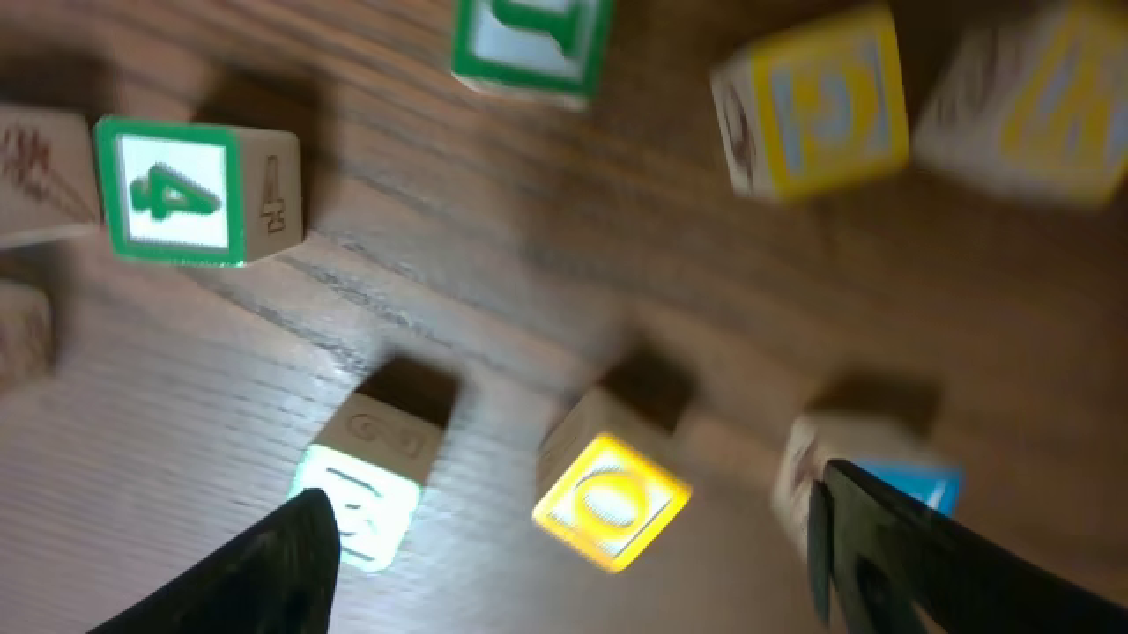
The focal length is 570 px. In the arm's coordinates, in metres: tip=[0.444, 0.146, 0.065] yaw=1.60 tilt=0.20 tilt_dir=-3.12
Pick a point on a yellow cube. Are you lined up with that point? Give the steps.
Yellow cube: pixel (1024, 122)
Where the gripper would land: (559, 376)
Gap right in the image ≈ 0.096 m
Gap up in the image ≈ 0.068 m
Image right, in the arm's axes = (cos(yaw), sin(yaw)) = (cos(1.60), sin(1.60)) = (-0.029, 1.000)
Image up, in the arm's axes = (-sin(yaw), cos(yaw)) = (-1.000, -0.029)
Move = gap right * image right + gap up * image up = 0.096 * (-0.029, 1.000) + 0.068 * (-1.000, -0.029) = (-0.071, 0.094) m
New position = tip + move = (0.444, 0.146) + (-0.071, 0.094) = (0.373, 0.240) m
Distance to move = sqrt((-0.071)^2 + 0.094^2) = 0.118 m
Lined up (within 0.02 m)? 0.118 >= 0.02, so no
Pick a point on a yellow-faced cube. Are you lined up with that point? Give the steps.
Yellow-faced cube: pixel (612, 499)
Where the gripper would land: (559, 376)
Gap right in the image ≈ 0.013 m
Gap up in the image ≈ -0.022 m
Image right, in the arm's axes = (cos(yaw), sin(yaw)) = (cos(1.60), sin(1.60)) = (-0.029, 1.000)
Image up, in the arm's axes = (-sin(yaw), cos(yaw)) = (-1.000, -0.029)
Move = gap right * image right + gap up * image up = 0.013 * (-0.029, 1.000) + (-0.022) * (-1.000, -0.029) = (0.022, 0.014) m
New position = tip + move = (0.444, 0.146) + (0.022, 0.014) = (0.466, 0.160) m
Distance to move = sqrt(0.022^2 + 0.014^2) = 0.026 m
Lined up (within 0.02 m)? 0.026 >= 0.02, so no
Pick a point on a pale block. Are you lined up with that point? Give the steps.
Pale block: pixel (201, 182)
Where the gripper would land: (559, 376)
Gap right in the image ≈ -0.077 m
Gap up in the image ≈ 0.054 m
Image right, in the arm's axes = (cos(yaw), sin(yaw)) = (cos(1.60), sin(1.60)) = (-0.029, 1.000)
Image up, in the arm's axes = (-sin(yaw), cos(yaw)) = (-1.000, -0.029)
Move = gap right * image right + gap up * image up = -0.077 * (-0.029, 1.000) + 0.054 * (-1.000, -0.029) = (-0.052, -0.079) m
New position = tip + move = (0.444, 0.146) + (-0.052, -0.079) = (0.392, 0.067) m
Distance to move = sqrt((-0.052)^2 + (-0.079)^2) = 0.095 m
Lined up (within 0.02 m)? 0.095 >= 0.02, so no
